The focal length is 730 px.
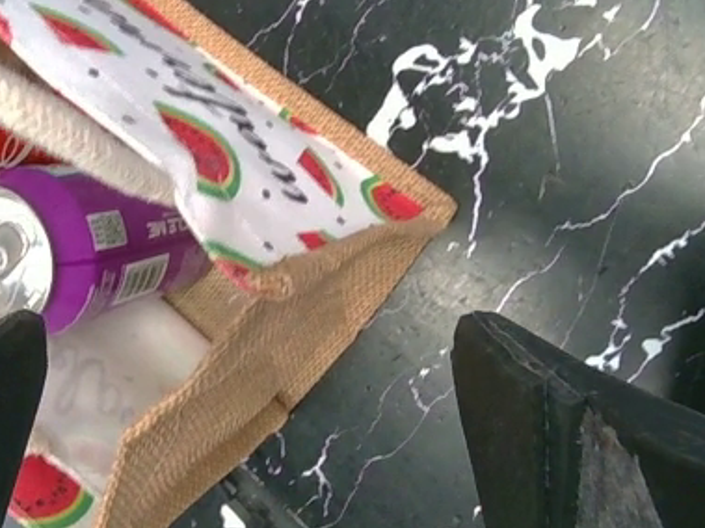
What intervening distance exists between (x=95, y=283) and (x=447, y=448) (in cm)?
17.1

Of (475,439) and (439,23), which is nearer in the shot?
(475,439)

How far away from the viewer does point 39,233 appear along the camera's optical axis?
0.247 metres

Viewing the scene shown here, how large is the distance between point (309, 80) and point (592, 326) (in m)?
0.160

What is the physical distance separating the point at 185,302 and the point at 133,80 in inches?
6.21

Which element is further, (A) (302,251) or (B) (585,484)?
(A) (302,251)

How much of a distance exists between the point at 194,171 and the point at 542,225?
0.163 metres

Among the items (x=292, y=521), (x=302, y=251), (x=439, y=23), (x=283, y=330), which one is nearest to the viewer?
(x=302, y=251)

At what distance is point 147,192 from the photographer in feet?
0.570

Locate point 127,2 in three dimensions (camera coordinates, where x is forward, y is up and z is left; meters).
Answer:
(0.321, 0.119, 0.102)

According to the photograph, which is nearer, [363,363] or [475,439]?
[475,439]

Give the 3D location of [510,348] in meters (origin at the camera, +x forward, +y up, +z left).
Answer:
(0.122, -0.014, -0.026)

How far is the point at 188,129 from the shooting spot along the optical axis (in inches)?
8.58

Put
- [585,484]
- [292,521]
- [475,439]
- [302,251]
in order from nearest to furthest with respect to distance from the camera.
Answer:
1. [585,484]
2. [475,439]
3. [302,251]
4. [292,521]

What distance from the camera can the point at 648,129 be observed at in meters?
0.288

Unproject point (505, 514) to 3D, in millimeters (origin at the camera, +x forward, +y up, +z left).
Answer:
(123, -41, -25)

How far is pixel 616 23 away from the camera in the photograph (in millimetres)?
285

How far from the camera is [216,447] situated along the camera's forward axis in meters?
0.279

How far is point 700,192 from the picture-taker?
0.937 feet

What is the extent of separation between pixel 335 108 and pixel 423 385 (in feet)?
0.425

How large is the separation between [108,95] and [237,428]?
0.149m

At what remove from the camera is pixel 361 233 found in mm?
247

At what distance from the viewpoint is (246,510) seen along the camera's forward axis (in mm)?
376
